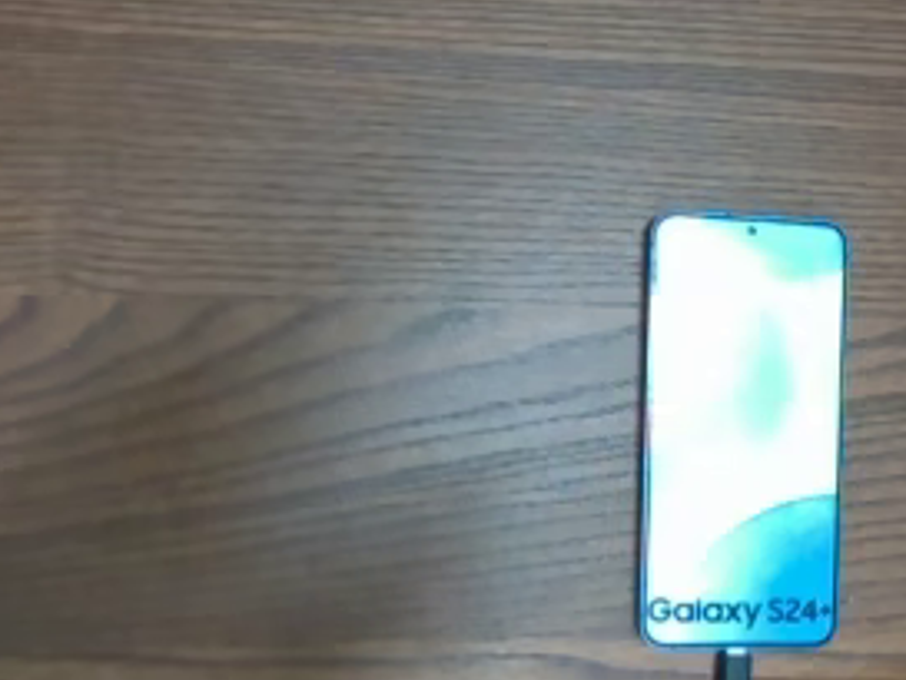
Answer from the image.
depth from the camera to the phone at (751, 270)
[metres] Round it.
0.39 metres
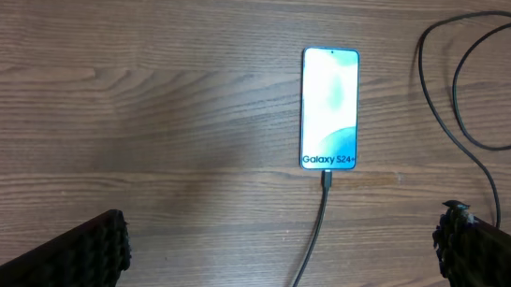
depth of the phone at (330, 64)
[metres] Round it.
0.39 metres
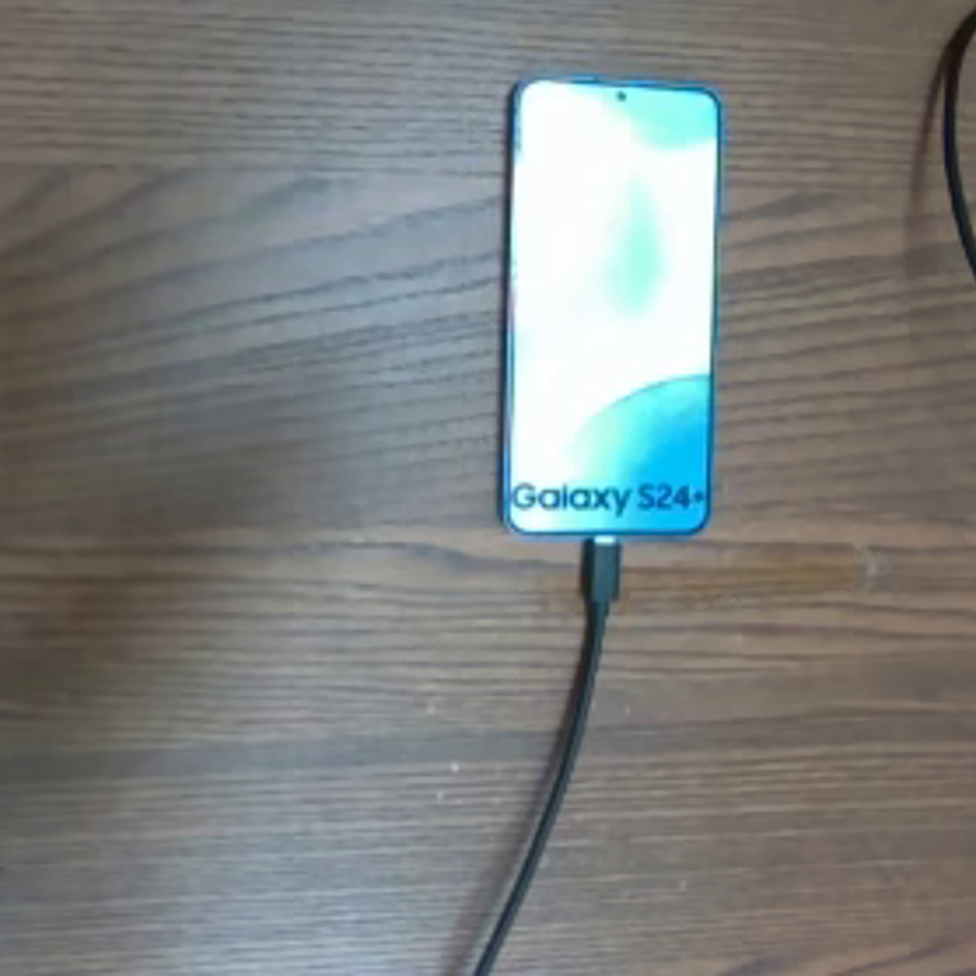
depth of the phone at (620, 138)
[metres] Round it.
0.39 metres
